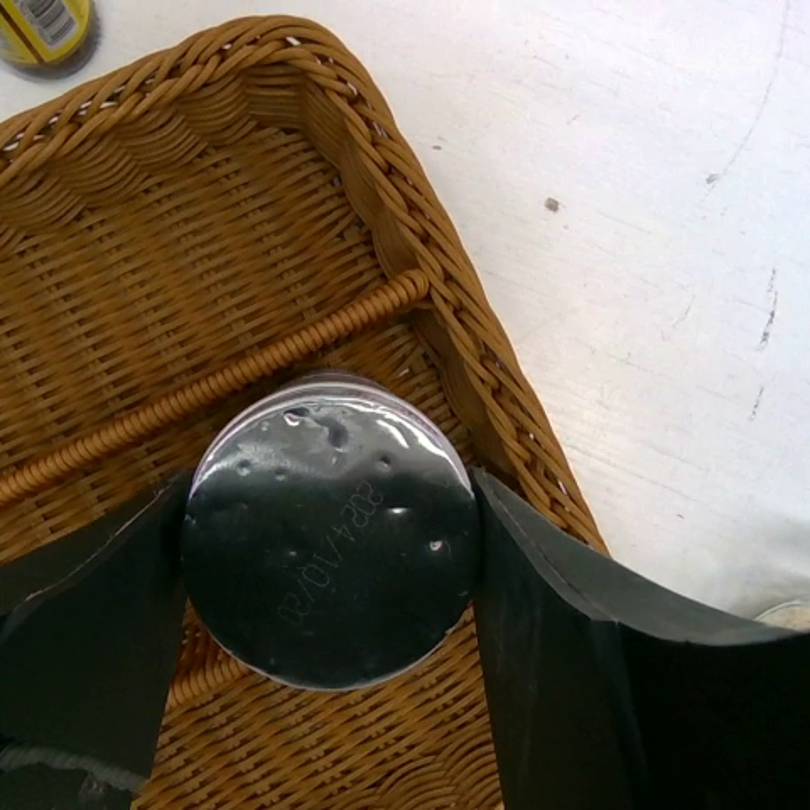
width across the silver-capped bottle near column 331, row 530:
5.5 centimetres.
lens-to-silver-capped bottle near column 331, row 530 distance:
12.0 centimetres.
